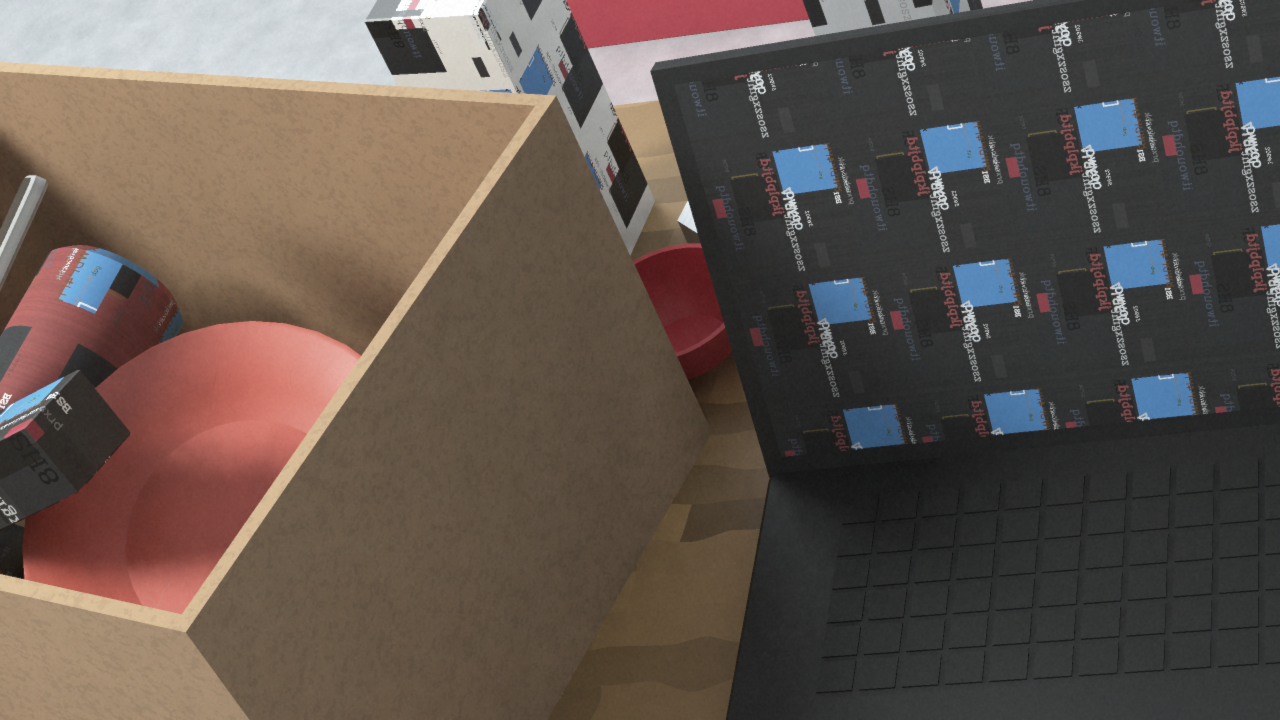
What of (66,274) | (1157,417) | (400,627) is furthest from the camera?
(66,274)

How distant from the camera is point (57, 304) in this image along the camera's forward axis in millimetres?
1225

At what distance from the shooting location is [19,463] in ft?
3.535

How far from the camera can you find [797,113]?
1058mm

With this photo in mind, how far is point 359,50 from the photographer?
320.8 cm

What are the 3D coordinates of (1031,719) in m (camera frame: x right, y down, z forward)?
(0.161, 0.148, 1.009)

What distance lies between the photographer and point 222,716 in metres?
0.950

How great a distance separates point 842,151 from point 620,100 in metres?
1.888

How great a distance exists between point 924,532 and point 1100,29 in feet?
0.791

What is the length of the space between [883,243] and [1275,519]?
20.5cm

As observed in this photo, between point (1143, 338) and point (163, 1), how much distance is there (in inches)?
102.79

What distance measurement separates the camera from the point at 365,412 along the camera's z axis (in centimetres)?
97.9

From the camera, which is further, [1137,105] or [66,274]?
[66,274]

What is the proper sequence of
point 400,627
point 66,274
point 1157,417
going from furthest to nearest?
point 66,274 > point 1157,417 > point 400,627

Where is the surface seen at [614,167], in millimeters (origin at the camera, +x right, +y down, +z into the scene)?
(-14, -103, 1309)

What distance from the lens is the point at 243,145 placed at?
1.195m

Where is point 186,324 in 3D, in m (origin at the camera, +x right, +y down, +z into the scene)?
(-0.251, -0.020, 1.354)

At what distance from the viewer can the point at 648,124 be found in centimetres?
140.6

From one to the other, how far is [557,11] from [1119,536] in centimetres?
40.5

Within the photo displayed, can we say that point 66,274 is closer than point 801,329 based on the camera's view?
No

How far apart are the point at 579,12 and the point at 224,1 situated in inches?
26.19

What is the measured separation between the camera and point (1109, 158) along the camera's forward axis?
40.62 inches
